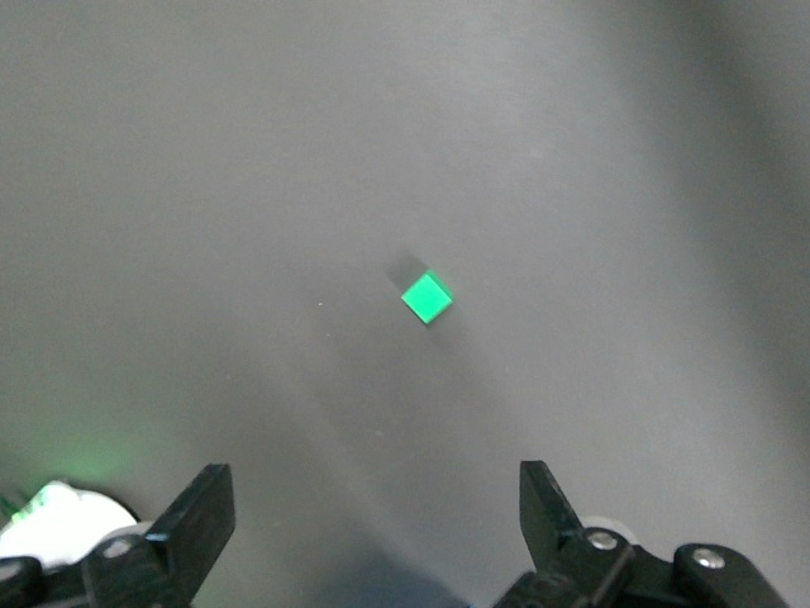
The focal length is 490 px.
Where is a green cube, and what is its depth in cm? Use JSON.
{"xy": [428, 297], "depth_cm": 48.1}
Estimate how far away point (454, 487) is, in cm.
55.9
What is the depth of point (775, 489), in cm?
51.1
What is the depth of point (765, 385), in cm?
48.8
